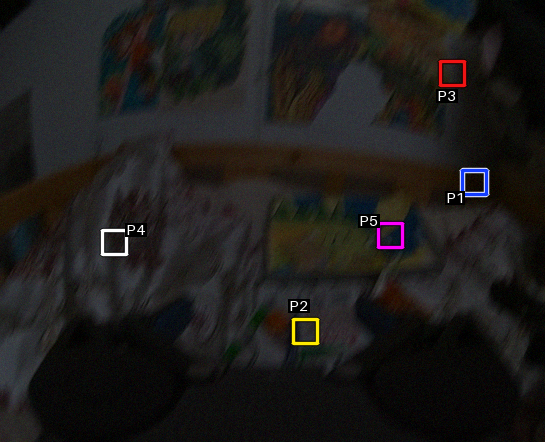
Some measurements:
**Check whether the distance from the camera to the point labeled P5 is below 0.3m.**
Nope

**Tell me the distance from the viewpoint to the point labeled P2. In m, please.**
0.318m or so.

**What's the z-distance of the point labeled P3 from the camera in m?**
It's roughly 0.493m from the lens.

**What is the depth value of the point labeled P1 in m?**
The depth is 0.573m.

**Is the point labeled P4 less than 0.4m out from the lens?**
Yep

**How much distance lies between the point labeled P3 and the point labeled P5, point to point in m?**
0.565m

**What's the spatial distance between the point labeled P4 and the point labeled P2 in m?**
0.292m or so.

